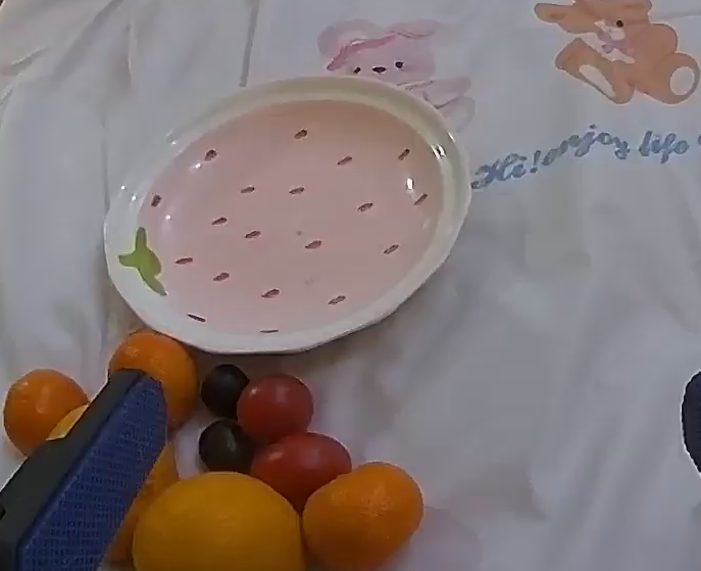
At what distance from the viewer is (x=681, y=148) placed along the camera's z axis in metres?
0.317

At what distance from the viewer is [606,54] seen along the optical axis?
37.0 centimetres

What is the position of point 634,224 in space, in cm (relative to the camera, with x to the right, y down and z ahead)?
(14.0, -2.8, 28.8)

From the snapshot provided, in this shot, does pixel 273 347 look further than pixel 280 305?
No

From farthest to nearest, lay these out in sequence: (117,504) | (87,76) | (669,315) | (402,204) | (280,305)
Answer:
(87,76), (402,204), (280,305), (669,315), (117,504)

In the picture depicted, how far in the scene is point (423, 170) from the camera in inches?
13.34

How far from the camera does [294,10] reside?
1.506 ft

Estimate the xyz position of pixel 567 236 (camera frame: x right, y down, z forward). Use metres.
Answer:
(0.103, -0.022, 0.286)

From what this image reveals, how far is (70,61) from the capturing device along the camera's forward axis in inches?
17.72

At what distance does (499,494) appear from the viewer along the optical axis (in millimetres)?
222

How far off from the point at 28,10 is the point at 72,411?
1.350 feet

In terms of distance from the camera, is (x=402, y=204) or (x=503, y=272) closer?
(x=503, y=272)

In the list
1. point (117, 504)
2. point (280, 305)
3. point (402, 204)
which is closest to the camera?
point (117, 504)

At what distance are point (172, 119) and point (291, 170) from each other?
10.1 centimetres

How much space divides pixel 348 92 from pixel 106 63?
218mm

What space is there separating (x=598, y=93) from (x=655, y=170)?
67 millimetres

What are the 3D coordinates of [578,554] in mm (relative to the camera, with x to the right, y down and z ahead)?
(76, 97, 197)

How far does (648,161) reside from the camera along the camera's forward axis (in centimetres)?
31.6

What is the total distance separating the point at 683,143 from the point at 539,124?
87 millimetres

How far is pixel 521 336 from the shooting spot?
26.3 centimetres

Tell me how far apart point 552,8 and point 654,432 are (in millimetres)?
326

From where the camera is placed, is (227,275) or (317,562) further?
(227,275)

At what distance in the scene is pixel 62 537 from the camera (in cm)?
7.9
